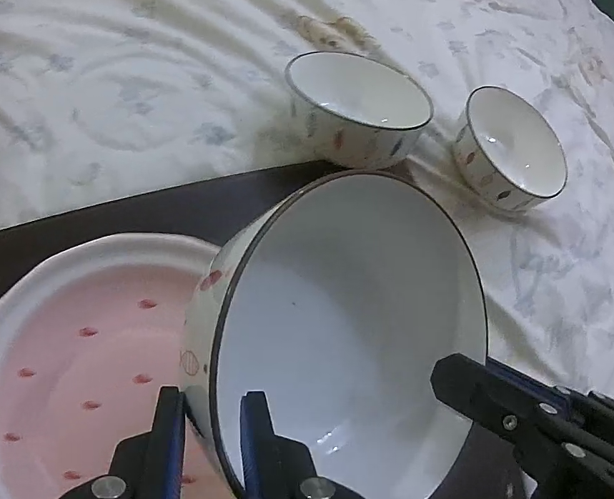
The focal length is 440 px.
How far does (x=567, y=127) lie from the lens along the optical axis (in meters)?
0.470

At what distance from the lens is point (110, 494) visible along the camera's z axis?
0.214 ft

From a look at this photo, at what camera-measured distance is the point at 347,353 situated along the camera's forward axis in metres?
0.168

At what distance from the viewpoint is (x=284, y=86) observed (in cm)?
35.6

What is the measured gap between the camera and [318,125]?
0.948 feet

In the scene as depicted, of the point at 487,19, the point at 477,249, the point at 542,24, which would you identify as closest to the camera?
the point at 477,249

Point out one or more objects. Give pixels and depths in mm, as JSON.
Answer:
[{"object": "rumpled white sheet", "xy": [101, 48], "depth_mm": 314}, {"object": "large white bowl", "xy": [350, 349], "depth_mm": 169}, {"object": "pink plate", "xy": [79, 384], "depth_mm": 203}]

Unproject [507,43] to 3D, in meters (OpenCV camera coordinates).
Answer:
(0.277, -0.271, 0.496)

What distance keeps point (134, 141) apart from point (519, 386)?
0.921 ft

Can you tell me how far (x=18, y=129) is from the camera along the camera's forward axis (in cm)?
26.5

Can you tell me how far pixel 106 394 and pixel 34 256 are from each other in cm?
10.2

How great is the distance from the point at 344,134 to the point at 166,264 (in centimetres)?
14.3

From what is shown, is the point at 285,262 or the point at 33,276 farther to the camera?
the point at 33,276

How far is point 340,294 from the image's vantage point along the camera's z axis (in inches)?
6.53

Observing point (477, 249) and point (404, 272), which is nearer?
point (404, 272)

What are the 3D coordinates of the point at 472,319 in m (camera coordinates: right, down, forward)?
(0.068, 0.026, 0.169)

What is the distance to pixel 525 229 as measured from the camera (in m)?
0.364

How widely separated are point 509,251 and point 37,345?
35.8 centimetres
